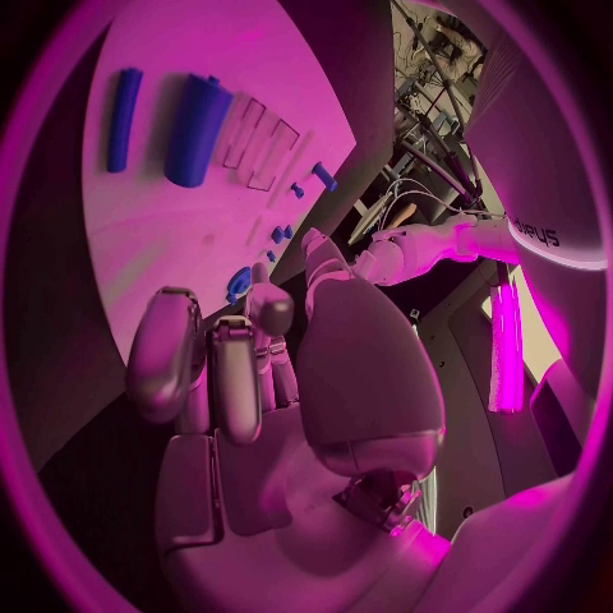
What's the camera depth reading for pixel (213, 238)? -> 20.0 centimeters
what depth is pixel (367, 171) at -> 47.6 centimeters
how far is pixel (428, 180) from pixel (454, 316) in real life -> 206.0 centimeters
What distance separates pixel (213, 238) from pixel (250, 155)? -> 10.2 centimeters
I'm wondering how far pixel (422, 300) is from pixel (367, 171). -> 307.7 centimeters
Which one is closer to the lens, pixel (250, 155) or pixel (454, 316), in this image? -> Pixel (250, 155)
